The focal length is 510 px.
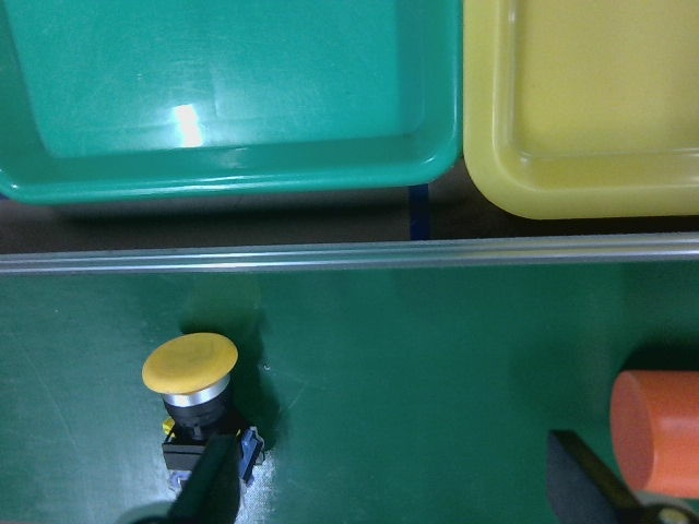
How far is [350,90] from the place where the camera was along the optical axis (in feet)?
0.809

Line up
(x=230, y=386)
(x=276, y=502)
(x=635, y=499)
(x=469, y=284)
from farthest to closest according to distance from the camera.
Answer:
1. (x=276, y=502)
2. (x=230, y=386)
3. (x=469, y=284)
4. (x=635, y=499)

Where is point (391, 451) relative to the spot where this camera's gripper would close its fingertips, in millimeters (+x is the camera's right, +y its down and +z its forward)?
(7, 30, 74)

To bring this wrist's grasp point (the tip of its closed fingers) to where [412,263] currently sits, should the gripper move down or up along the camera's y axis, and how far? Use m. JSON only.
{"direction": "up", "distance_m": 0.057}

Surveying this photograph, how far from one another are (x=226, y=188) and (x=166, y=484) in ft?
0.503

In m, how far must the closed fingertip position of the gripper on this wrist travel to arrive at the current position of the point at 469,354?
0.068

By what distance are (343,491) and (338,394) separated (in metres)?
0.055

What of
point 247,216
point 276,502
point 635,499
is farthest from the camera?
point 247,216

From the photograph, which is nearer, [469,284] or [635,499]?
[635,499]

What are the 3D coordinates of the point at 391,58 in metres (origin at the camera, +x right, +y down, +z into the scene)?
(0.019, -0.096, 0.239)

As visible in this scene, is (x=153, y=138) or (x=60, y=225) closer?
(x=153, y=138)

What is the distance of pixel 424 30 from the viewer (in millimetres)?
230

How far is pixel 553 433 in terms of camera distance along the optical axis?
0.142m

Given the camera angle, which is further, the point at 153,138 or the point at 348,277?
the point at 153,138

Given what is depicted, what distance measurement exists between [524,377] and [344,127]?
144mm

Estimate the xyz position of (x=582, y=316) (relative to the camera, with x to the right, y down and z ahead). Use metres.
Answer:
(0.092, 0.021, 0.201)

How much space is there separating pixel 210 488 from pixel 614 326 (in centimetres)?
16.3

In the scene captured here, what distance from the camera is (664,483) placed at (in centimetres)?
18.1

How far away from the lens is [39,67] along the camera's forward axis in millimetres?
263

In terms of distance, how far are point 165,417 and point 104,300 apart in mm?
64

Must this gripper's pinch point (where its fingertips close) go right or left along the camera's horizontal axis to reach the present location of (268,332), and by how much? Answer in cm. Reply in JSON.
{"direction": "left", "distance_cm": 4.8}

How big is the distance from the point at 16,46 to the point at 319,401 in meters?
0.238

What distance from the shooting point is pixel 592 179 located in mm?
227

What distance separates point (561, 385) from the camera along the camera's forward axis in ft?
0.698

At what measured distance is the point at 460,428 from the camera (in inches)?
8.88

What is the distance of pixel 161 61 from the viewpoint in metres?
0.254

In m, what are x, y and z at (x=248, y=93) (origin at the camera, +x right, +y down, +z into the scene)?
(-0.052, -0.084, 0.254)
